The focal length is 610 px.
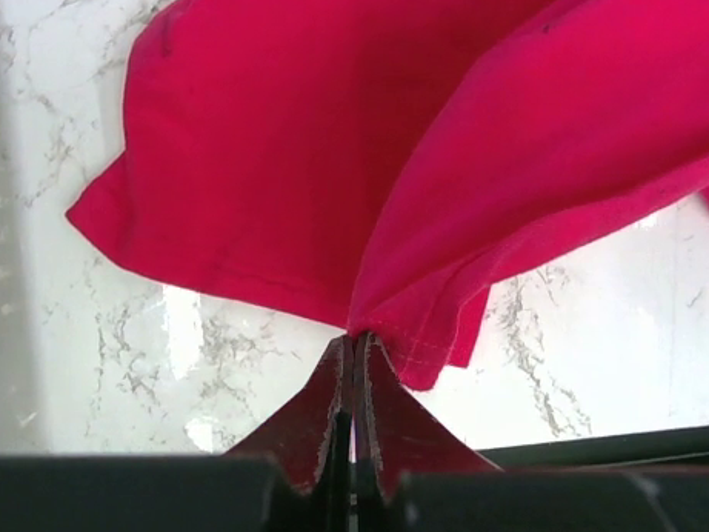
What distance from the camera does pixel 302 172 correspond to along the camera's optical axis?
0.981ft

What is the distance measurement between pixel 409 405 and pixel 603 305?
274 mm

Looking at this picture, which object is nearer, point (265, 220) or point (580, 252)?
point (265, 220)

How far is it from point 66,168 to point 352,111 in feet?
0.465

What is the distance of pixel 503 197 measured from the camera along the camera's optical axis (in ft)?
0.692

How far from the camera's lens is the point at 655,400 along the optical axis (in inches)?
13.80

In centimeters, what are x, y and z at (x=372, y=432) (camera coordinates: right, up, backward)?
(0.3, -2.4, -8.7)

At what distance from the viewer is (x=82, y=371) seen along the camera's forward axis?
30.7 cm

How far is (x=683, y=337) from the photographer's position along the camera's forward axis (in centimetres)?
34.7

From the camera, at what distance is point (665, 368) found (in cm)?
34.8

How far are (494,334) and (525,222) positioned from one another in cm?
12.8

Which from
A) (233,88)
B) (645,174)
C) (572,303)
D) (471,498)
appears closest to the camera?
(471,498)

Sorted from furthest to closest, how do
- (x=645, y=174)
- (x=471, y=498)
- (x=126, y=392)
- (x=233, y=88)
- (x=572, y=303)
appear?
(x=572, y=303)
(x=126, y=392)
(x=233, y=88)
(x=645, y=174)
(x=471, y=498)

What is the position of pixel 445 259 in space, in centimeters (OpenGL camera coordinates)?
(3.0, 0.2, -20.1)

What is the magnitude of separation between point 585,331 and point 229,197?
0.684 feet

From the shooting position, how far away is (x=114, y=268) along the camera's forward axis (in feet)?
0.991

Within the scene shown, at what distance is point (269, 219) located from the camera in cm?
30.0

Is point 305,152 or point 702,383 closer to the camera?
point 305,152

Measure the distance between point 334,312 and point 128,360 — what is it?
109 mm

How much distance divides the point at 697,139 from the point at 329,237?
0.551 feet

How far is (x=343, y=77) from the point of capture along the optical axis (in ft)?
0.962

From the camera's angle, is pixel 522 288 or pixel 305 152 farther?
pixel 522 288

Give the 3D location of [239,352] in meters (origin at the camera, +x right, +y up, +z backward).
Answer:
(-0.060, -0.046, -0.316)
